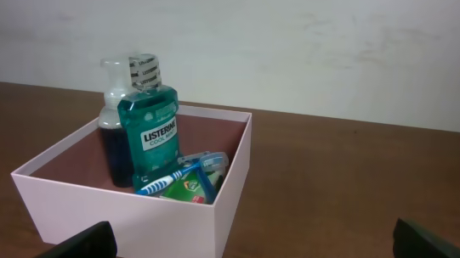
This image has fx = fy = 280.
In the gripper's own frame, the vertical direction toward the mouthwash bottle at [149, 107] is down.
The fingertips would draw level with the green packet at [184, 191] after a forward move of 0.208 meters.
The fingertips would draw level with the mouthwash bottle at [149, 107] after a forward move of 0.224 meters.
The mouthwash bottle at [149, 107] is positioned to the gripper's left.
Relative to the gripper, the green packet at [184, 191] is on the left.
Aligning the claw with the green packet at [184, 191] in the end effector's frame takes 0.079 meters to the left and 0.132 meters down.
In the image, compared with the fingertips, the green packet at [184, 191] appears higher.
